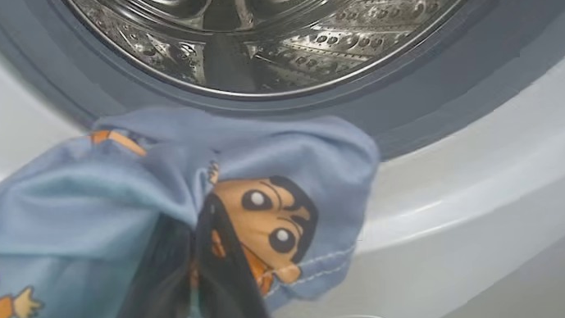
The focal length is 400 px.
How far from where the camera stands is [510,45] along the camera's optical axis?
24.3 cm

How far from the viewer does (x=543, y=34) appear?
0.229 m

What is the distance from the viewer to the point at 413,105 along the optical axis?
0.891 feet

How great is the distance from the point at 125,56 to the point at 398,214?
0.228 m

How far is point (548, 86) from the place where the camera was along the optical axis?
259 millimetres

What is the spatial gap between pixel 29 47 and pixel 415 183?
260 mm

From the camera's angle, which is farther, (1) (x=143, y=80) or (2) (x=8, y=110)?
(1) (x=143, y=80)

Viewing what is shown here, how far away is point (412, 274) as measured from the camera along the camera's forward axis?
0.388 metres

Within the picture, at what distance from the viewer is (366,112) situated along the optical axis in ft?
0.932

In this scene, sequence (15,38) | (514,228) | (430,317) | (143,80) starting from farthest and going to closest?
(430,317), (514,228), (143,80), (15,38)

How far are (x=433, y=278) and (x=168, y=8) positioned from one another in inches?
16.73

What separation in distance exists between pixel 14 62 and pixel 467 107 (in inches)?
9.76

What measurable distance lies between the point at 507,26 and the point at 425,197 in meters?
0.126

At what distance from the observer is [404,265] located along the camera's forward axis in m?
0.371

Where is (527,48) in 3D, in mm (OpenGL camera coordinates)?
(128, 59, -235)

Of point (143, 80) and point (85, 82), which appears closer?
point (85, 82)

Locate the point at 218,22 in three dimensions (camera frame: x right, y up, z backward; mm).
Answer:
(-85, 185, -531)

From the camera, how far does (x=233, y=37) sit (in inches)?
21.05

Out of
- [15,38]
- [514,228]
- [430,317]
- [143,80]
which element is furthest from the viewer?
[430,317]

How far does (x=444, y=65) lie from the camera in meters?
0.274

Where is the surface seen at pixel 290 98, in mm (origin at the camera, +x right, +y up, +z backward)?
(6, 46, -309)

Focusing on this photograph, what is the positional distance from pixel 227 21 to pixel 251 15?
1.32 inches

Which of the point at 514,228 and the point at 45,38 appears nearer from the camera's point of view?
the point at 45,38
